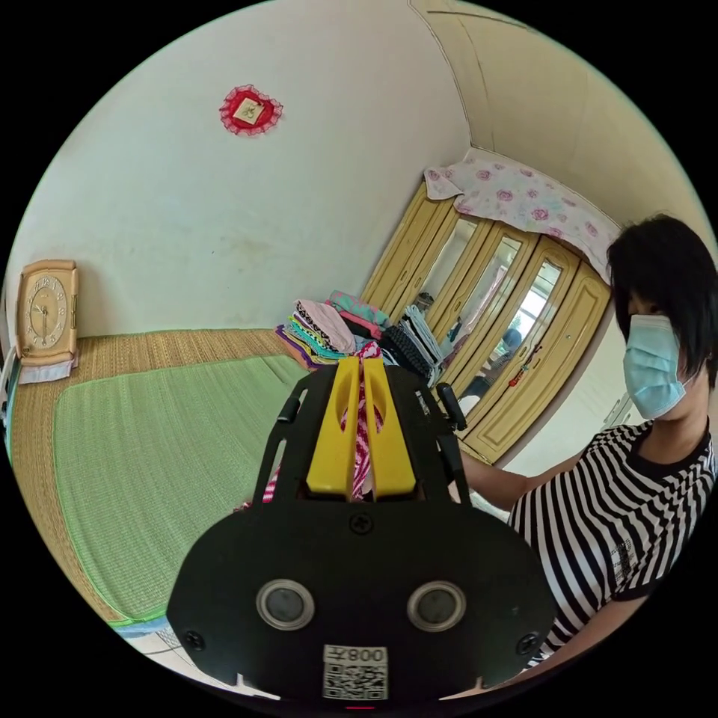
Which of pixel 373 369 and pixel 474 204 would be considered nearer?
pixel 373 369

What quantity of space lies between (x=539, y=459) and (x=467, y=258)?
61.35 inches

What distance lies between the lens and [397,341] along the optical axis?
1281 millimetres

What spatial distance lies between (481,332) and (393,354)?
2.204ft

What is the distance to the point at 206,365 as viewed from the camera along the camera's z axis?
711 millimetres

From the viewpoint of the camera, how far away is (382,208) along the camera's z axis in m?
1.291

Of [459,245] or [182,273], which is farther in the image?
[459,245]

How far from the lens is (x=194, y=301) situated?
0.755m

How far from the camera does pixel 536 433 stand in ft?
3.703

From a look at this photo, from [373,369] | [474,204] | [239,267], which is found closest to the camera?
[373,369]

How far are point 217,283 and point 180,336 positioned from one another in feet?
0.983

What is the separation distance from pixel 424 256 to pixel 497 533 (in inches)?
67.32

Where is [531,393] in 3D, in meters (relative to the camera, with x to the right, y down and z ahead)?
(1.191, 0.187, 1.199)

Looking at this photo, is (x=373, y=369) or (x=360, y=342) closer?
(x=373, y=369)

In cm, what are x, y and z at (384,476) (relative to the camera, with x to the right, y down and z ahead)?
(0.7, 3.7, 6.5)

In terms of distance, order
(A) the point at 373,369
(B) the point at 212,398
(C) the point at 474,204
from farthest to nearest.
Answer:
(C) the point at 474,204 > (B) the point at 212,398 > (A) the point at 373,369

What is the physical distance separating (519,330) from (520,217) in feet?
2.657

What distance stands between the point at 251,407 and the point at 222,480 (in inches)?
11.96

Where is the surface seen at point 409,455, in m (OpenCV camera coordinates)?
(0.017, 0.032, 0.071)

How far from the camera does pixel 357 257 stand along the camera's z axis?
1449 mm

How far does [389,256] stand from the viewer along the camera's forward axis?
5.177ft

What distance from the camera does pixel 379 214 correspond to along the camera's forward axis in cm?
131.3

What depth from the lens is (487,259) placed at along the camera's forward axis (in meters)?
1.250
